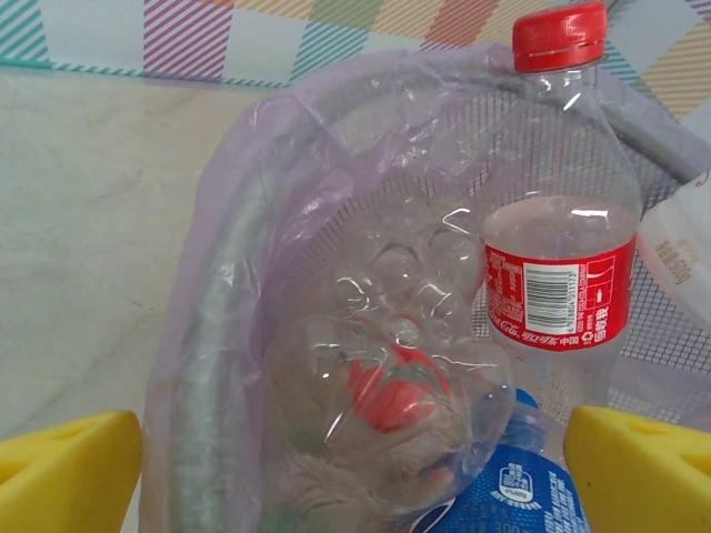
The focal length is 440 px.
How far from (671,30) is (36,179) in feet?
2.505

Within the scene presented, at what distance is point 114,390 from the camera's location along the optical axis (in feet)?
1.022

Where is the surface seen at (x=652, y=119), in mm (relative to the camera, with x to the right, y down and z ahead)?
(139, -68, 198)

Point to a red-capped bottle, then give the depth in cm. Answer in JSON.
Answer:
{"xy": [561, 278], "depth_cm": 17.6}

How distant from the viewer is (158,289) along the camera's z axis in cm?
36.0

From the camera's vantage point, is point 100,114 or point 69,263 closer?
point 69,263

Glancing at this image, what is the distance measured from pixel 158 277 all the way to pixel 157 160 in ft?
0.420

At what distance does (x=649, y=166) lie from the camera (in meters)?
0.207

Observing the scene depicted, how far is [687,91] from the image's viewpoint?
570mm

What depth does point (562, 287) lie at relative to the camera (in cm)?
17.8

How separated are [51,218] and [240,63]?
28.8 cm

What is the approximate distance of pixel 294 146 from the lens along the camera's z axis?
103mm

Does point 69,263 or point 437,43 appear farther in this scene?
point 437,43

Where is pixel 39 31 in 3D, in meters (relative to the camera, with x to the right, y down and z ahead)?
(-0.298, -0.227, 0.415)

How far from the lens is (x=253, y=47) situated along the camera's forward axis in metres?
0.509

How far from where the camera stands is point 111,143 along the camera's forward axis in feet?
1.348

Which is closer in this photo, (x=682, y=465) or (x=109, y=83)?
(x=682, y=465)

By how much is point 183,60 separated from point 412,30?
293 mm
